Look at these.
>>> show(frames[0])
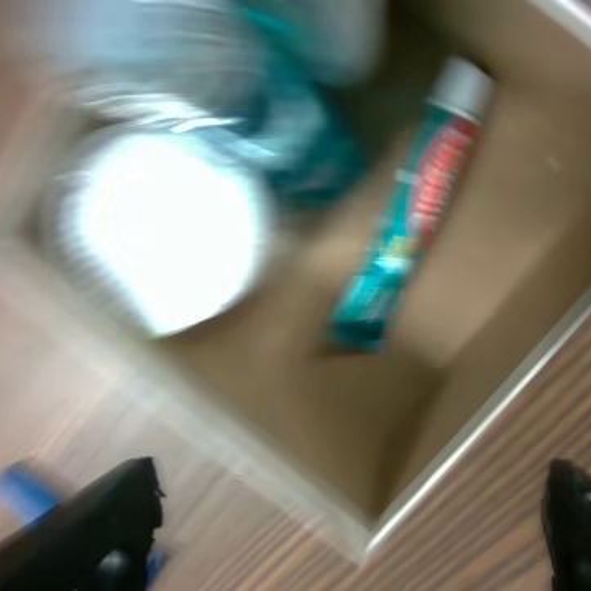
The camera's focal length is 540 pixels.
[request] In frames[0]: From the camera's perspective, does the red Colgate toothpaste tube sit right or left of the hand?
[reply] Right.
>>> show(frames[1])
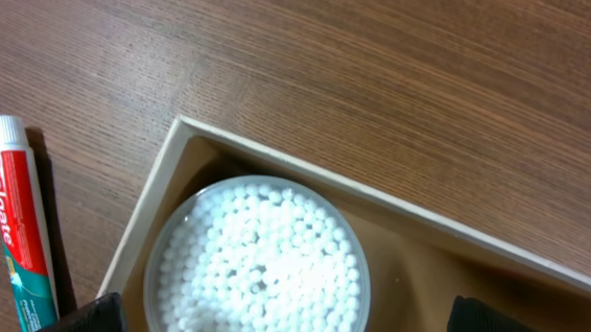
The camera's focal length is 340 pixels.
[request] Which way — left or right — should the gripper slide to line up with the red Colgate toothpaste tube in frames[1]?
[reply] Left.
